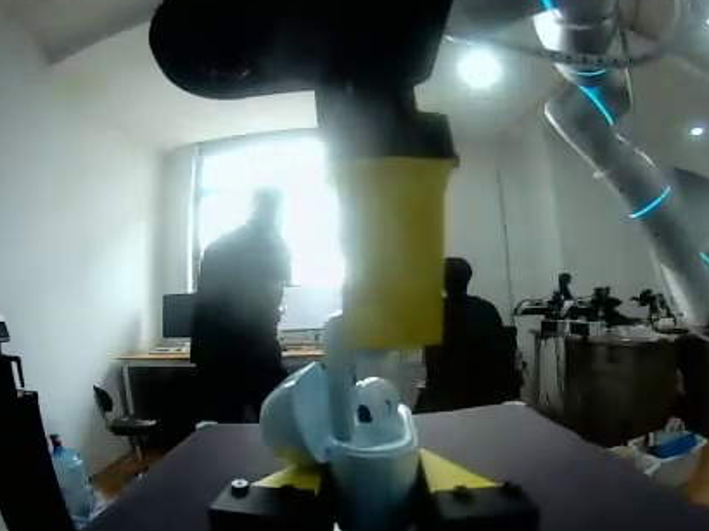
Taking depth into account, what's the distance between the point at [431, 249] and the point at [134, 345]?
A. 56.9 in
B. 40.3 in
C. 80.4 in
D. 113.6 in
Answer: D
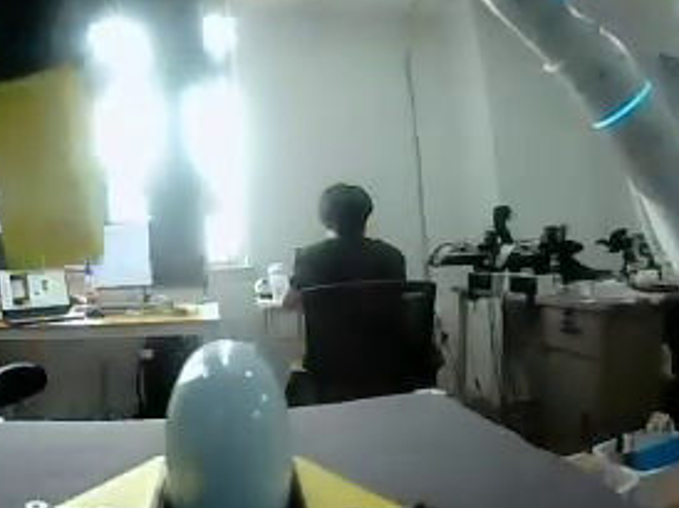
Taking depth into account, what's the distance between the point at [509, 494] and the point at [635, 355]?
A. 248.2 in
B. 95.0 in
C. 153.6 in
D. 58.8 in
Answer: D
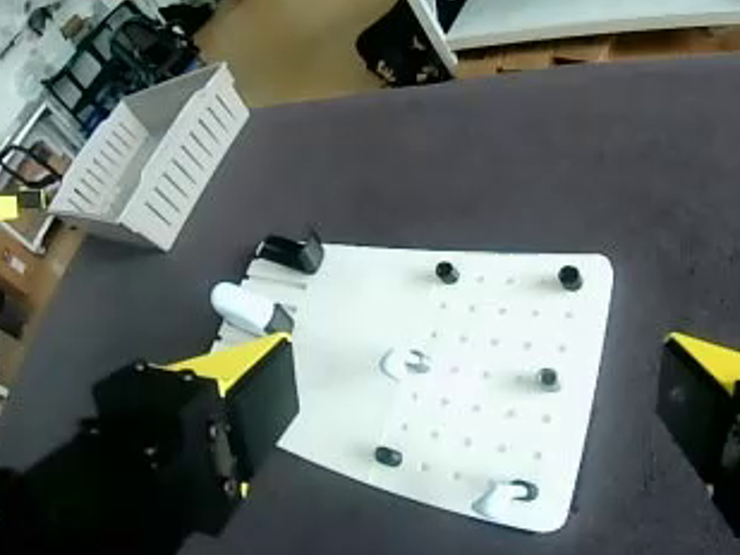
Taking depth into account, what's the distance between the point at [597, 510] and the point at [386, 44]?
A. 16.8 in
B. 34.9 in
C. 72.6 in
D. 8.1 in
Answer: C
